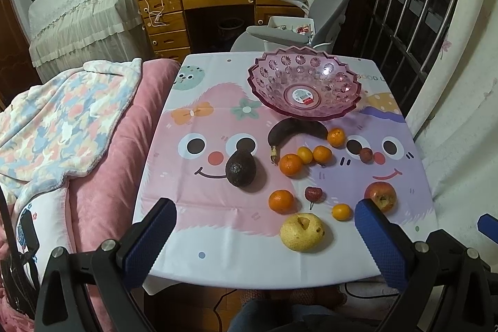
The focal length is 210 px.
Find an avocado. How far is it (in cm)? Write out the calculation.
Position in the image: (240, 165)
Endpoints: (241, 150), (241, 187)
Span in pixels = 187 − 150 = 37 px
Physical span ≈ 7.0 cm
Depth = focal length × physical span ÷ span in pixels = 210 × 7.0 ÷ 37 = 39.7 cm
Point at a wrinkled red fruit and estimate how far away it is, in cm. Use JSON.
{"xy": [365, 154], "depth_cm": 41.7}
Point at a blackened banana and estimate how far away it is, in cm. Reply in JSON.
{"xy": [290, 126], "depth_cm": 45.6}
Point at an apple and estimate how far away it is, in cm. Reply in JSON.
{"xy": [380, 192], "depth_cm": 33.7}
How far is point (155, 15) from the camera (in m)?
1.182
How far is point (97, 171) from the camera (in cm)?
54.1
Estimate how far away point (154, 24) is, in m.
1.243
